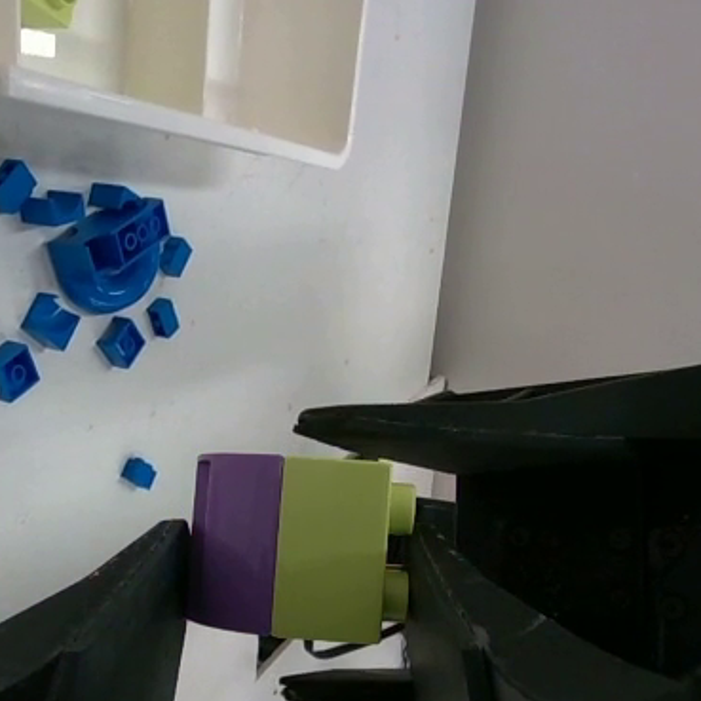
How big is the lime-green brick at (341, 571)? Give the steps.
True size ≈ 3.2 cm
Edges: (336, 641), (349, 461)
Size in the image = √((349 − 336)² + (641 − 461)²) = 180 px
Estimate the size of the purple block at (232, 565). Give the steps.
True size ≈ 3.2 cm
Edges: (227, 629), (241, 455)
Size in the image = √((241 − 227)² + (629 − 455)²) = 175 px
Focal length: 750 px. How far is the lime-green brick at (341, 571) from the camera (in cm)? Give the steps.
Distance from the camera = focal length × true size ÷ size in the image = 750 × 3.2 ÷ 180 = 13.3 cm
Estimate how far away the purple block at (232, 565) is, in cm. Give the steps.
Distance from the camera = focal length × true size ÷ size in the image = 750 × 3.2 ÷ 175 = 13.7 cm
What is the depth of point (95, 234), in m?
0.275
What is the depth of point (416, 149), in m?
0.593
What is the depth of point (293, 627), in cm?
13.2
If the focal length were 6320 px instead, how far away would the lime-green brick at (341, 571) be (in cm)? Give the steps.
Distance from the camera = focal length × true size ÷ size in the image = 6320 × 3.2 ÷ 180 = 112.4 cm
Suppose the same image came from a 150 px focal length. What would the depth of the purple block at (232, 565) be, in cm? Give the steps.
Distance from the camera = focal length × true size ÷ size in the image = 150 × 3.2 ÷ 175 = 2.7 cm
